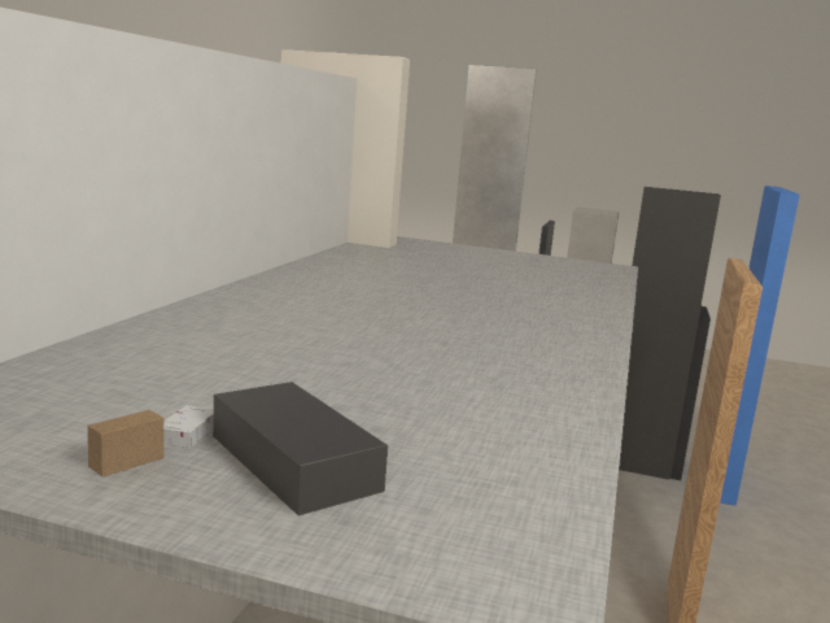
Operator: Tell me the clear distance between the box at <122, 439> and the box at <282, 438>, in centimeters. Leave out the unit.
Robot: 7
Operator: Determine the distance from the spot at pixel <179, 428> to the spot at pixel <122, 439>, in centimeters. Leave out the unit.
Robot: 9
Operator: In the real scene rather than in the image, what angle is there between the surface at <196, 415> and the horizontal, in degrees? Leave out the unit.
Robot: 1
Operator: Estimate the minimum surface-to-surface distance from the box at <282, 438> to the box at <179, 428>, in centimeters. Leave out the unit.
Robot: 1
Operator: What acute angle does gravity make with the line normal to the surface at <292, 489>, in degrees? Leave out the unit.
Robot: 90
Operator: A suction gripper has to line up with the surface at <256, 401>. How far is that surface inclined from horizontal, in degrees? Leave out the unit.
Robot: 0
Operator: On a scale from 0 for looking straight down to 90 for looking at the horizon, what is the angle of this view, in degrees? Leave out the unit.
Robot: 76
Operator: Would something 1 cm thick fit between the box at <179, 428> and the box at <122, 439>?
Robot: yes
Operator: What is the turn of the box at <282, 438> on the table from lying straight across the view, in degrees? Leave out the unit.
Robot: 53
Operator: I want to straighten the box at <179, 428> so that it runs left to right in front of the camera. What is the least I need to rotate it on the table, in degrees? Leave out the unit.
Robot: 79
